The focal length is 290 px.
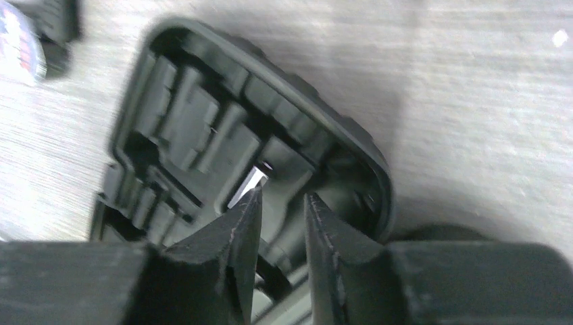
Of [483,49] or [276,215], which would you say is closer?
[483,49]

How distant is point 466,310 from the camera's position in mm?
30

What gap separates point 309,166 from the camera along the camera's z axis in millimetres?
128

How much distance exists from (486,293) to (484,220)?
12.2 cm

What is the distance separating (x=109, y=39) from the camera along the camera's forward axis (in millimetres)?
189

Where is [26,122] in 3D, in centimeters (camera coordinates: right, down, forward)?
(-24.6, -3.9, 27.2)

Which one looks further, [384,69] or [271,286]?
[271,286]

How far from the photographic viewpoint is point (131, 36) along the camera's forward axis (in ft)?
0.592

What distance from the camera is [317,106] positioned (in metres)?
0.108

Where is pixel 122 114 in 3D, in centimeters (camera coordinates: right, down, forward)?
(-8.5, -2.5, 14.9)

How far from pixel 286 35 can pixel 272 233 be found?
3.87 inches

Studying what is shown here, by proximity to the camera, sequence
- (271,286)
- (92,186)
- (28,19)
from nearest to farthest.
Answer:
1. (271,286)
2. (28,19)
3. (92,186)

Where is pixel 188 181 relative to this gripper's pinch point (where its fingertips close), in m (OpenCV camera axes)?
(-0.051, -0.007, 0.008)

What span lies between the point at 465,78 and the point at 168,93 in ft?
0.418

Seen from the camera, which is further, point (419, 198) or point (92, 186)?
point (92, 186)

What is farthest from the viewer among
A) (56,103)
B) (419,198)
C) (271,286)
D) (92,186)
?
(92,186)

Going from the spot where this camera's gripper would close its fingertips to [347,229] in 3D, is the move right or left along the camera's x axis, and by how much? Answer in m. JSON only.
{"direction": "right", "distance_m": 0.022}

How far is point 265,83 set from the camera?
120 millimetres

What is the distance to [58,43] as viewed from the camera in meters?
0.202

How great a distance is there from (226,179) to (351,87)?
74 mm

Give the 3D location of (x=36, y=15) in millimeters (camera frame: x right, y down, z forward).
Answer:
(-165, -97, 190)

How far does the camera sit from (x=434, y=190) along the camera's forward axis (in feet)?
0.448

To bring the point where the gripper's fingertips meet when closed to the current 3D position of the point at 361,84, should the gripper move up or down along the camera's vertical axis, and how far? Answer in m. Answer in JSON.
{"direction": "up", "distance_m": 0.053}

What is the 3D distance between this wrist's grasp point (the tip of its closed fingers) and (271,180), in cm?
1.6

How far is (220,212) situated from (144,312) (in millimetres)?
122

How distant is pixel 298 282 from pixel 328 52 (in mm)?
115

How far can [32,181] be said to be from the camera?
31.1 centimetres
